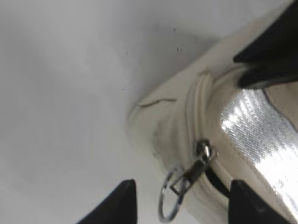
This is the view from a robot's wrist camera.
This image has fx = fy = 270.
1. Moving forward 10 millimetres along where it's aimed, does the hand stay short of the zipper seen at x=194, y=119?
yes
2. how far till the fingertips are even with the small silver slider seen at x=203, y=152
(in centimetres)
roughly 1.3 centimetres
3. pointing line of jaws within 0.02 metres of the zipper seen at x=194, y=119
no
